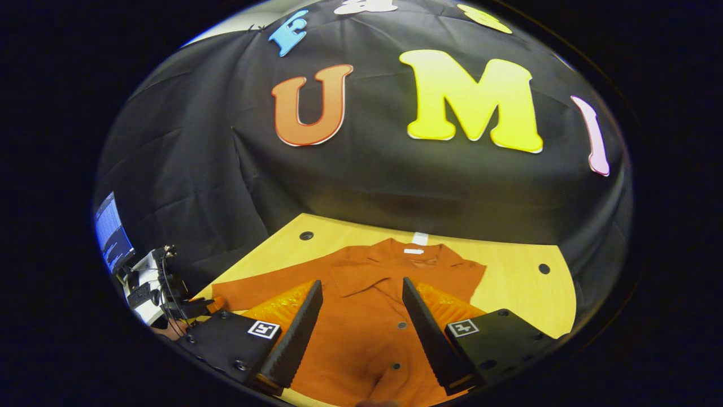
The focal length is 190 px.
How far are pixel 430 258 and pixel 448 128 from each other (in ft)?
1.33

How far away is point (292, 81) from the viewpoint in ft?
1.36

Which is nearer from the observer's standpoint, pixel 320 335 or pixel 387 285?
pixel 320 335

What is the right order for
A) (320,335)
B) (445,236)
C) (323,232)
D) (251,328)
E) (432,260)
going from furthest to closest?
(323,232) → (445,236) → (432,260) → (320,335) → (251,328)

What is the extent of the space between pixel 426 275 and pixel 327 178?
0.44 metres

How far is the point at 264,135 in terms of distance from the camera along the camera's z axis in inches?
21.23

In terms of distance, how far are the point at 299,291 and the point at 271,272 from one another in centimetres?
44.3

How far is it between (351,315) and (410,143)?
18.62 inches

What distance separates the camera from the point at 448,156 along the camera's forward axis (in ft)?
1.30

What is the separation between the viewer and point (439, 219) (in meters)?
0.54

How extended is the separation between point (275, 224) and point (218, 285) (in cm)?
43.1

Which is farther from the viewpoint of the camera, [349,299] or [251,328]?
[349,299]

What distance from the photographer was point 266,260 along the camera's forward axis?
0.53 m

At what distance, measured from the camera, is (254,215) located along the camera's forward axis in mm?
710

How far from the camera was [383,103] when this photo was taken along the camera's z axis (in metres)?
0.39

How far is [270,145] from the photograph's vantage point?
553 mm

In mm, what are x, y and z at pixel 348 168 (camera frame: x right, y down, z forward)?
(-42, -135, 525)

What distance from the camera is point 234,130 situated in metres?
0.53

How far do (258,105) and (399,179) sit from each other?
0.59 metres

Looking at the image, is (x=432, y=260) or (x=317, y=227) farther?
(x=317, y=227)

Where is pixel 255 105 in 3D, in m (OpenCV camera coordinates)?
(-0.403, -0.434, 0.484)

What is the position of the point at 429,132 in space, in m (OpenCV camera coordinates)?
(0.164, -0.209, 0.385)

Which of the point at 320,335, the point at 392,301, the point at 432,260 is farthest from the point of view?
the point at 432,260
